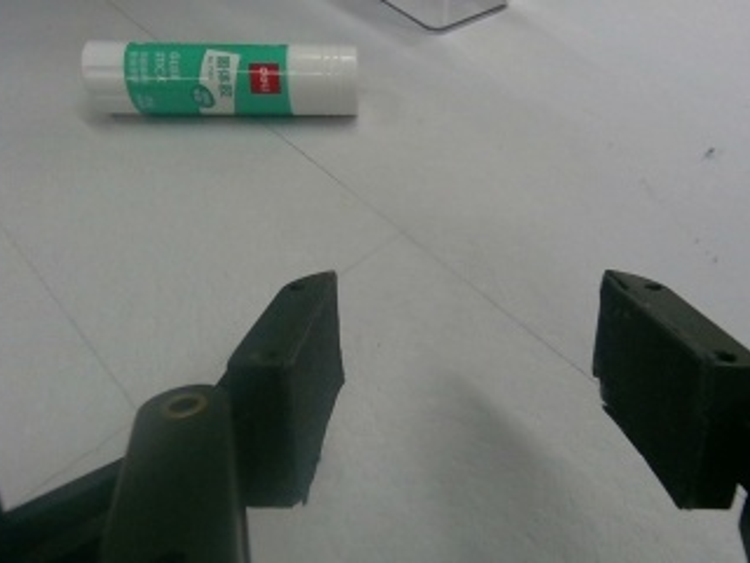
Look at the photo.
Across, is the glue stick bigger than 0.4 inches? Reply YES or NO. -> YES
